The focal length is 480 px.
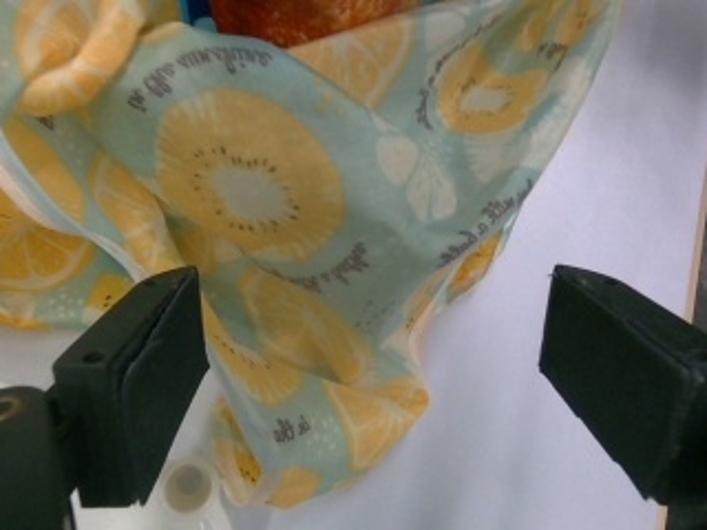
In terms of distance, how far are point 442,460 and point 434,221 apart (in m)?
0.109

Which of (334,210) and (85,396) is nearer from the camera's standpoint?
(85,396)

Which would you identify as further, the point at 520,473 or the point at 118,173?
the point at 520,473

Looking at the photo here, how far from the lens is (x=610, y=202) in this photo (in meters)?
0.260

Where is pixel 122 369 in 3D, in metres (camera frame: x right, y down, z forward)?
(-0.032, 0.015, 0.065)

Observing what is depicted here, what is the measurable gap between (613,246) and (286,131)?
205mm

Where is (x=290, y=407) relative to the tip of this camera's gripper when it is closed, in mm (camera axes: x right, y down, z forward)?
(-22, 35, 29)

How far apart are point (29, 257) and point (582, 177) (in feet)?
0.835

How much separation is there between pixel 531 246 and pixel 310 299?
137 millimetres

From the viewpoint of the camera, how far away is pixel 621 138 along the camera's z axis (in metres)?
0.278

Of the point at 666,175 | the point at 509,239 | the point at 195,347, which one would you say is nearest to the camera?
the point at 195,347

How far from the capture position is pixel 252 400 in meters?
0.133

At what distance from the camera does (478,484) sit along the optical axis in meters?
0.190

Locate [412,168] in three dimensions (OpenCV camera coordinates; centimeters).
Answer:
(1.4, -2.4, 11.9)

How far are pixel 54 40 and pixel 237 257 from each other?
69 millimetres

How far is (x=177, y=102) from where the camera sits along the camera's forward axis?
0.351 feet

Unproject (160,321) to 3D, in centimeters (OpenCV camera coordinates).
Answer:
(-3.2, 0.9, 7.7)

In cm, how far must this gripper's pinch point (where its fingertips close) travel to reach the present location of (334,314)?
3.0

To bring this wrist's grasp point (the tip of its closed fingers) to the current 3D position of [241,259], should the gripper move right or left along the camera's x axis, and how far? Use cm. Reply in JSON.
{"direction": "left", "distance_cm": 3.6}

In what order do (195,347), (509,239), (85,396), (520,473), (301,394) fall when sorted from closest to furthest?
(85,396) → (195,347) → (301,394) → (520,473) → (509,239)

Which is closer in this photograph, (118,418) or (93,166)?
(118,418)

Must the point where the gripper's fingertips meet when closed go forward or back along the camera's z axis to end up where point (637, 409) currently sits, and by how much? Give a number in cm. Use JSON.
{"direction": "back", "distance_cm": 3.9}

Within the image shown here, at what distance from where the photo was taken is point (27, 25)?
0.323ft

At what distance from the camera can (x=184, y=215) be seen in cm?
13.1

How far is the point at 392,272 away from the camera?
0.415 ft

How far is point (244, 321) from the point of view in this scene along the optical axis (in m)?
0.147

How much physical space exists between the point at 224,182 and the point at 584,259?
19.1 cm
